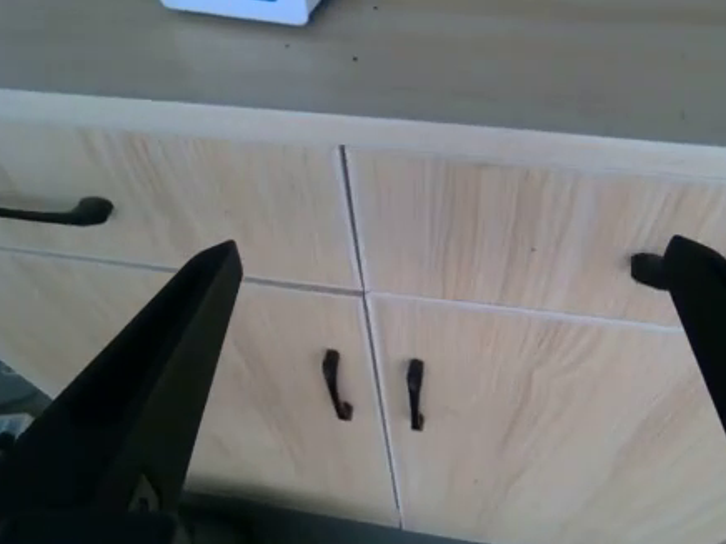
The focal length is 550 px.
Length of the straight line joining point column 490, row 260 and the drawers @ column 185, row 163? Around 195 mm
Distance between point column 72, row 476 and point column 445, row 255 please Around 301 mm
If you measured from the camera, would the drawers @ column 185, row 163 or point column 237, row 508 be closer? The drawers @ column 185, row 163
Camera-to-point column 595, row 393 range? Around 495 mm
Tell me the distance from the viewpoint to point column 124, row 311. Around 511 mm
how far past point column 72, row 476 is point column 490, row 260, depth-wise Around 282 mm
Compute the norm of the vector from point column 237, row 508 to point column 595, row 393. Around 842 mm
